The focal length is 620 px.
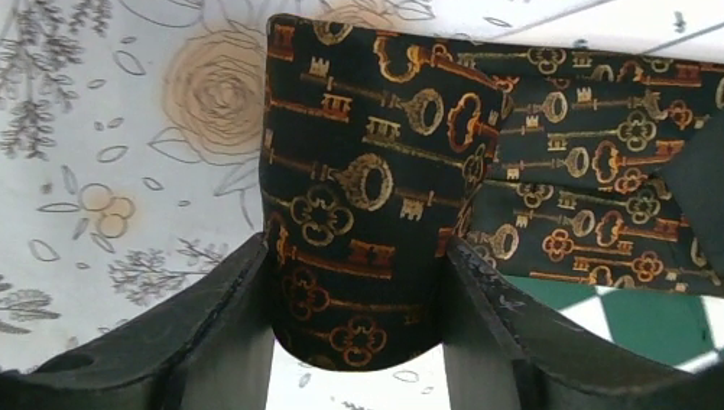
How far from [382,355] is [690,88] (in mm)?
145

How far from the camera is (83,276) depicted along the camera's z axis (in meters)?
0.193

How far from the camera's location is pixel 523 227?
0.660ft

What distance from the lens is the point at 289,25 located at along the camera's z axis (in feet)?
0.378

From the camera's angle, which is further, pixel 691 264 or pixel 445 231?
pixel 691 264

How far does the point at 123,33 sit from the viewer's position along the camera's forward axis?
18.3 centimetres

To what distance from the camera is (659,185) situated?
206 mm

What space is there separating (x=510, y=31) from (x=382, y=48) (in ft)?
0.334

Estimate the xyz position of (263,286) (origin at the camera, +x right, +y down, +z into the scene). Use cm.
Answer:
(-1.8, 1.5, 11.8)

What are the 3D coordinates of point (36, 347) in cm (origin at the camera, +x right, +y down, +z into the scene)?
(-10.0, 4.4, 19.4)

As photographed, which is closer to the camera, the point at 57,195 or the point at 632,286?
the point at 57,195

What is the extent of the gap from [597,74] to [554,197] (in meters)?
0.042

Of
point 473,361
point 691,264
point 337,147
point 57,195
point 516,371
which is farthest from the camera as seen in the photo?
point 691,264

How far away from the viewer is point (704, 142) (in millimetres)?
206

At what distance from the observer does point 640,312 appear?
220mm

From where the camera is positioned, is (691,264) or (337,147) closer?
(337,147)

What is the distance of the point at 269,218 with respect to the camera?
0.126 m

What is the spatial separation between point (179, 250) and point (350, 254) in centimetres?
9.2

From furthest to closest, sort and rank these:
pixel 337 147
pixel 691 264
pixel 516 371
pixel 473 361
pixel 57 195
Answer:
pixel 691 264
pixel 57 195
pixel 337 147
pixel 473 361
pixel 516 371

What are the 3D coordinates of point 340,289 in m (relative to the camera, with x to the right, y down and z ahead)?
(-0.004, 0.016, 0.124)

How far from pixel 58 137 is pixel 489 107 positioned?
0.432 ft

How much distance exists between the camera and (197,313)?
93 mm

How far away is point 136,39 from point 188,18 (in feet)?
0.055
